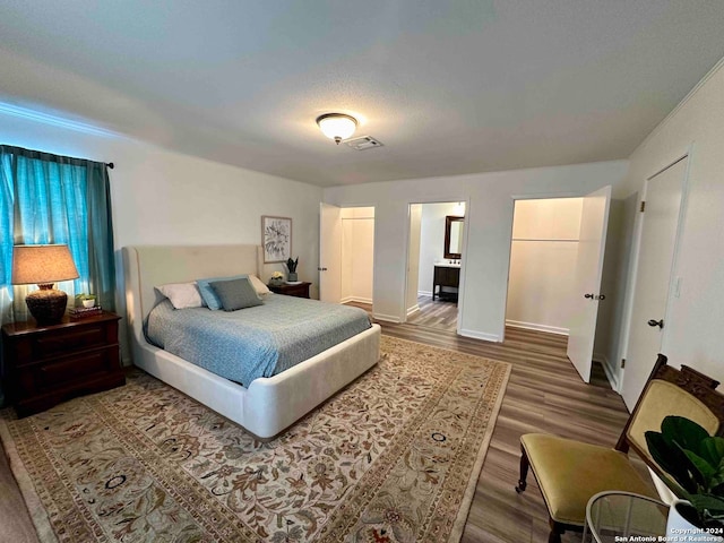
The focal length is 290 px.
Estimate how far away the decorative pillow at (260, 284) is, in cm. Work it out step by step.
Edge pixels: (251, 274), (265, 294)
Actual size: about 32.6 cm
Size in the image = sqrt((265 - 251)^2 + (294 - 274)^2) = 24 px
Distance from the camera = focal length * actual size / size in the image = 290 * 32.6 / 24 = 393.9 cm
